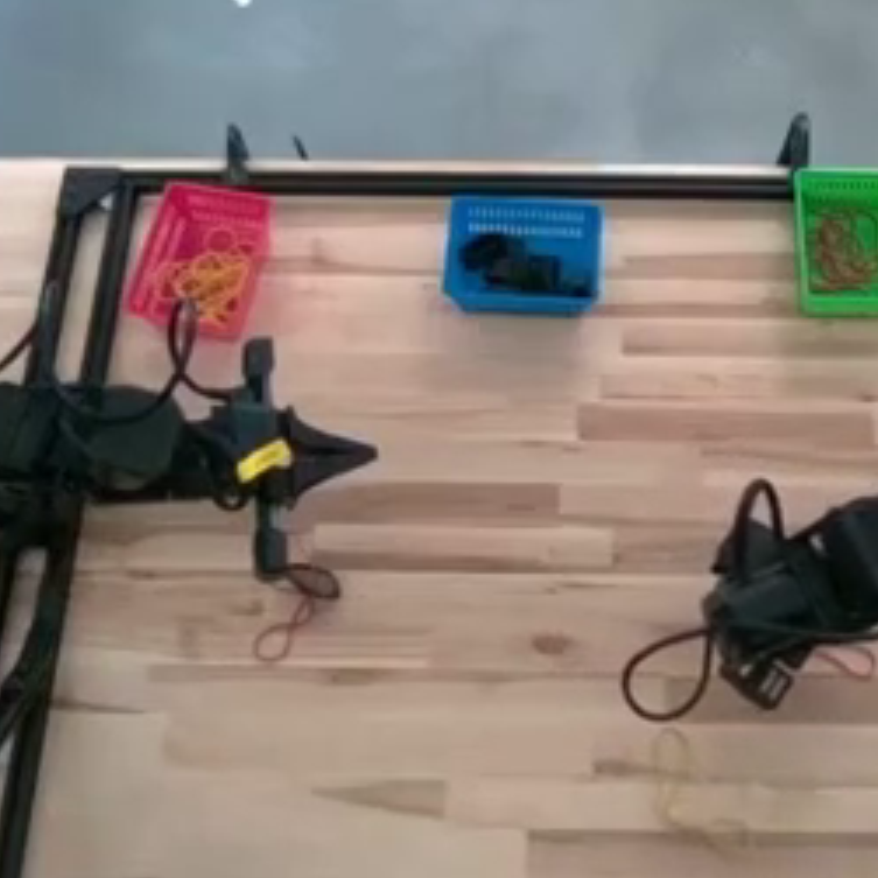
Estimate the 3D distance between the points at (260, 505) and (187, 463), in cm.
6.5
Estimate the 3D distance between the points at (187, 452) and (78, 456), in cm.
7.5
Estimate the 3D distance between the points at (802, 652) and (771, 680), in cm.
4.2
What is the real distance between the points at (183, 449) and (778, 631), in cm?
45.1
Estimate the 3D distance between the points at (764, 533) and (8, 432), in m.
0.588
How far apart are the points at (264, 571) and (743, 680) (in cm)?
39.2
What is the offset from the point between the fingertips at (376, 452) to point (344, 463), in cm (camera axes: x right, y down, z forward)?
-2.2, 0.6, -2.0
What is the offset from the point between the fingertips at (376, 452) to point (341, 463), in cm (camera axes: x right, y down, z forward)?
-2.4, 0.6, -2.1
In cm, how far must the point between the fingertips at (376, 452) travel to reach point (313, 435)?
5.4
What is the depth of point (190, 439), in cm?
81.3
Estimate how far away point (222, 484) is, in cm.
80.7
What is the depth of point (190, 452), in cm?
81.0
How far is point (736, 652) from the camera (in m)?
0.818
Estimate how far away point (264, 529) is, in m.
0.809
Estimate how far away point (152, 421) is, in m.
0.737
